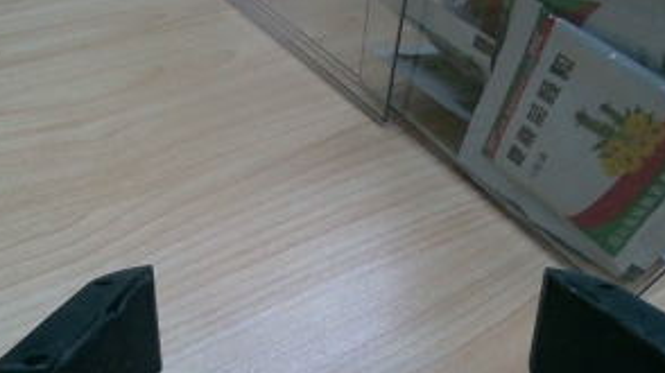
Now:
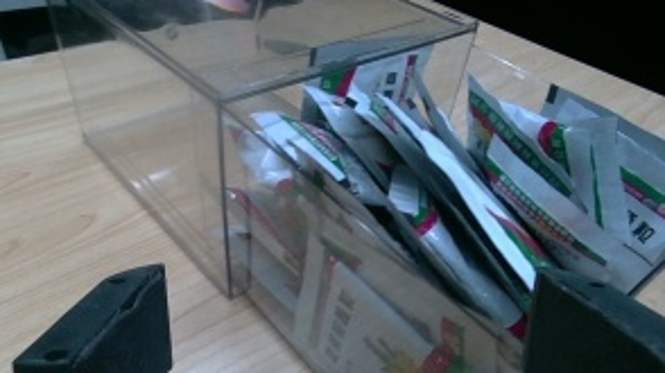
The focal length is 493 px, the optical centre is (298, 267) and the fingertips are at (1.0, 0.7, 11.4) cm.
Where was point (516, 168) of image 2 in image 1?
out of view
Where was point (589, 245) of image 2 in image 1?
out of view
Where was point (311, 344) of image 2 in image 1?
[485, 155]
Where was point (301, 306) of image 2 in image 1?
[485, 102]
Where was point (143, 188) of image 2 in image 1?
[283, 30]
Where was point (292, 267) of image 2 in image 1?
[483, 54]
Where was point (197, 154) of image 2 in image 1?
out of view
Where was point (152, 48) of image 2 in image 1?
out of view
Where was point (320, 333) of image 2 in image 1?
[505, 131]
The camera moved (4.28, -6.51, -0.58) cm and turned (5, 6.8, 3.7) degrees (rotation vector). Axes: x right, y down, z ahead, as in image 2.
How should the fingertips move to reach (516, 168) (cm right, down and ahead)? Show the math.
Match in image 1: out of view, so can't triangulate
Depth ≈ 17.7 cm
Right of the camera = (x - centre x) × depth / focal length = (516 - 298) × 17.7 / 493 = 7.8 cm
Down from the camera = (y - centre y) × depth / focal length = (168 - 267) × 17.7 / 493 = -3.6 cm
From the fingertips = (right, down, depth) - fingertips = (7.8, -3.6, 17.7) - (1.0, 0.7, 11.4) = (6.8, -4.3, 6.3) cm
Would the fingertips close on that exact spot? no
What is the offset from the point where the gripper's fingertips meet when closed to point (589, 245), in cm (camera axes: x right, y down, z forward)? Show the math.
Match in image 1: out of view, so can't triangulate
Depth ≈ 16.2 cm
Right of the camera = (x - centre x) × depth / focal length = (589 - 298) × 16.2 / 493 = 9.6 cm
Down from the camera = (y - centre y) × depth / focal length = (245 - 267) × 16.2 / 493 = -0.7 cm
From the fingertips = (right, down, depth) - fingertips = (9.6, -0.7, 16.2) - (1.0, 0.7, 11.4) = (8.6, -1.4, 4.8) cm
Would the fingertips close on that exact spot? no
